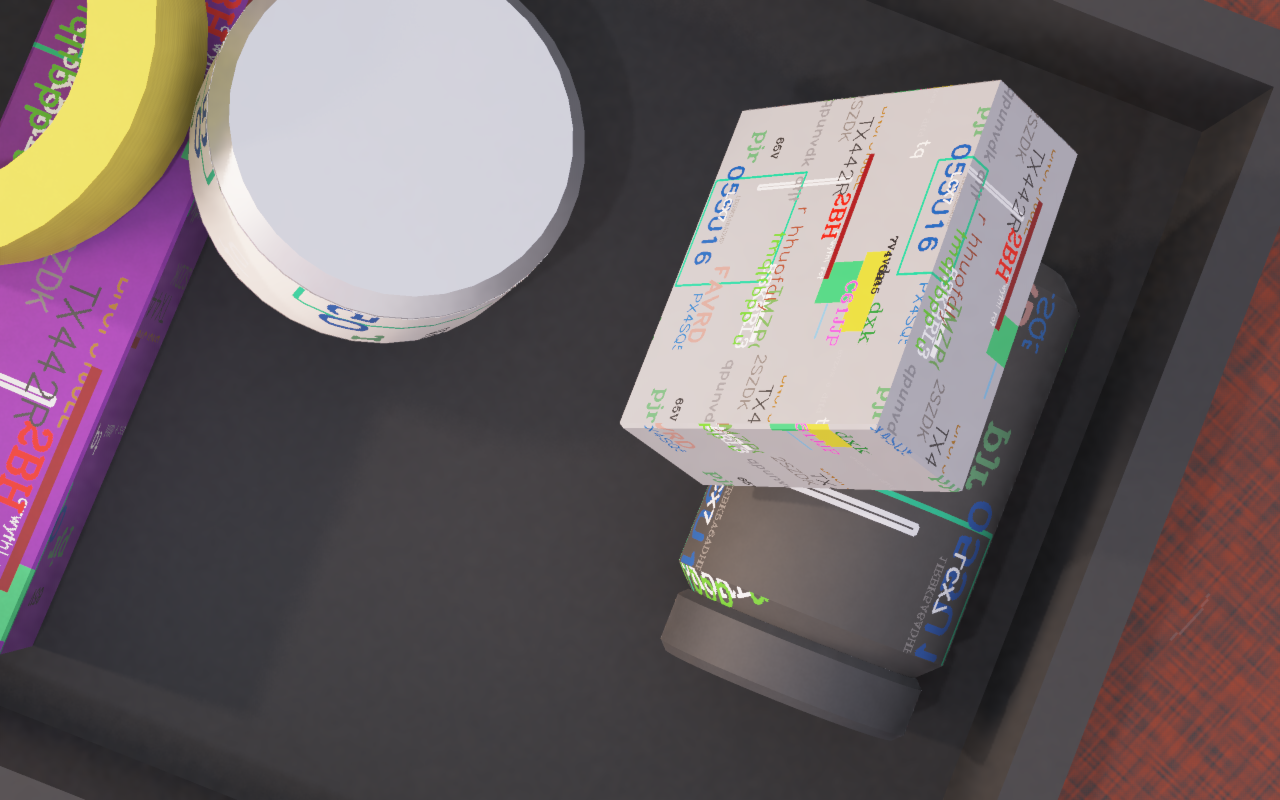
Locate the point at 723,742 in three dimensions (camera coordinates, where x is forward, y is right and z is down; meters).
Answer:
(0.634, 0.020, 0.083)

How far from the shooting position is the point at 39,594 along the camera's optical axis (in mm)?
617

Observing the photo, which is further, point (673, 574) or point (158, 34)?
point (673, 574)

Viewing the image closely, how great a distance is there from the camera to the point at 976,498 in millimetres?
581

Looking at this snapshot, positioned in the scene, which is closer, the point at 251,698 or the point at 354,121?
the point at 354,121

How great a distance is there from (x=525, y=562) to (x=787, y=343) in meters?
0.128

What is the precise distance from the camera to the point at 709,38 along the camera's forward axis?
640mm

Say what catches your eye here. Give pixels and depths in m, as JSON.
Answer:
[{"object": "can", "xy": [385, 159], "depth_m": 0.572}]

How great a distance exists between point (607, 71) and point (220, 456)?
132 millimetres

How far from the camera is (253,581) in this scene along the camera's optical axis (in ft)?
2.084

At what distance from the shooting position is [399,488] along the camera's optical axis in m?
0.636

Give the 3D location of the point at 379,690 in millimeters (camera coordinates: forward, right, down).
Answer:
(634, -63, 70)

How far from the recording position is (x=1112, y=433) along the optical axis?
0.598m

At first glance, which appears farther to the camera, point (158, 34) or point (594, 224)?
point (594, 224)

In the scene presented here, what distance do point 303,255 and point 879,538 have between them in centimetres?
13.9

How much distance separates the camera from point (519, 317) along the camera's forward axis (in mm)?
637

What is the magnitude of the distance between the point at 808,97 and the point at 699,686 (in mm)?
145

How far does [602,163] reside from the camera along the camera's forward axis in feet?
2.095
